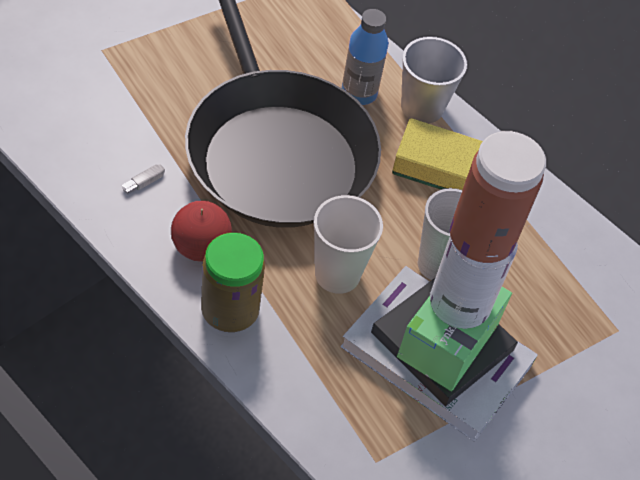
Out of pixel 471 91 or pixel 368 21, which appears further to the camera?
pixel 471 91

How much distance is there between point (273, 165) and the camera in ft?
4.780

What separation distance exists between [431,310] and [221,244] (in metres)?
0.234

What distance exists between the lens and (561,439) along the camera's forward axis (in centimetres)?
128.6

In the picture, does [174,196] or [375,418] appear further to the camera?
[174,196]

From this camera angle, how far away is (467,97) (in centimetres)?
280.7

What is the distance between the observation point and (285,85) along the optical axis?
1.502 metres

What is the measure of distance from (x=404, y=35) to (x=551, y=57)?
371mm

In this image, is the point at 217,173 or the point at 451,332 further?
the point at 217,173

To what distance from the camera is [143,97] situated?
59.18 inches

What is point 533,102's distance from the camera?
2821 millimetres

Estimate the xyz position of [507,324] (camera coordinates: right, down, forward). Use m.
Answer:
(0.219, 0.099, 1.364)

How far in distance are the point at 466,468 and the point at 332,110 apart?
499 millimetres

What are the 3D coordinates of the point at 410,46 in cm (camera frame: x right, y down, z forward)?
(11.5, -24.5, 148.4)

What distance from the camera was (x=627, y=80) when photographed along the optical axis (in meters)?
2.897

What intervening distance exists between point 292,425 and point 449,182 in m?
0.382

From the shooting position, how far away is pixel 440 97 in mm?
1477
